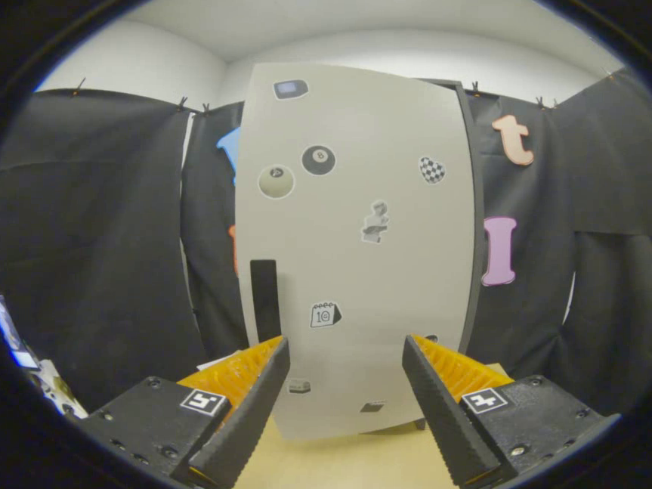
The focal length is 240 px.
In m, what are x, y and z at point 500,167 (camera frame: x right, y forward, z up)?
(0.689, 0.736, 0.357)

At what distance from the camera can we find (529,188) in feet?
2.292

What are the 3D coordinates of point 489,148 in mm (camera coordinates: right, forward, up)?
(652, 743, 450)

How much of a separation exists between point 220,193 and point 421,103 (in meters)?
0.901

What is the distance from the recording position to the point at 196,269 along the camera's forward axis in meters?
0.987

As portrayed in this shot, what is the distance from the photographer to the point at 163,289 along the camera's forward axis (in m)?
0.853

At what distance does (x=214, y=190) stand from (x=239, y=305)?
0.580m

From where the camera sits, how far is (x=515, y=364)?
2.518ft

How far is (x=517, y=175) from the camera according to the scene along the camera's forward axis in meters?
0.713

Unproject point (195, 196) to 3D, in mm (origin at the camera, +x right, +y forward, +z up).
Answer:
(-593, 966, 245)

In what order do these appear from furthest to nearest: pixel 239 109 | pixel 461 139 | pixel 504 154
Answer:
pixel 239 109, pixel 504 154, pixel 461 139

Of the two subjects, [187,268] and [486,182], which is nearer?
[486,182]

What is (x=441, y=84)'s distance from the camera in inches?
12.57

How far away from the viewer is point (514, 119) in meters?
0.663

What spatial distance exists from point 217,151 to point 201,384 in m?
1.129

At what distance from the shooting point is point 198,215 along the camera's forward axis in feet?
3.182

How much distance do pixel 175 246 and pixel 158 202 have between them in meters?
0.238

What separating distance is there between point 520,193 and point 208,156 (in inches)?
53.62

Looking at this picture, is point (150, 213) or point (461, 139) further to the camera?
point (150, 213)

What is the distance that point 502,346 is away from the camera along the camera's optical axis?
796mm

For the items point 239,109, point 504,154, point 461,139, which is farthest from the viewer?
point 239,109

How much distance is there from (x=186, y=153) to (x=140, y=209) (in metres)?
0.395
